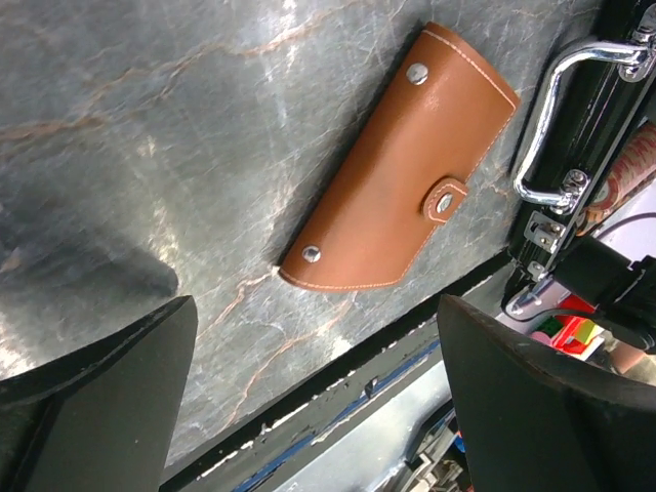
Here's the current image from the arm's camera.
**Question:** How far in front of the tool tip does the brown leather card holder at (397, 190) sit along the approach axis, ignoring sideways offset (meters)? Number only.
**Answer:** 0.045

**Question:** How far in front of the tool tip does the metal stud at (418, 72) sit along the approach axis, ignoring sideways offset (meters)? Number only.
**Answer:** 0.053

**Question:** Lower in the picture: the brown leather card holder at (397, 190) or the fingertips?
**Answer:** The fingertips.

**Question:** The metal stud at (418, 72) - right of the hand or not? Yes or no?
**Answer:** Yes.

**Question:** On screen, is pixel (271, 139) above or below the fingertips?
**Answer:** Above.

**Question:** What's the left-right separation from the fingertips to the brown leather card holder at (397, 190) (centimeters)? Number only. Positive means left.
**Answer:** -3.1

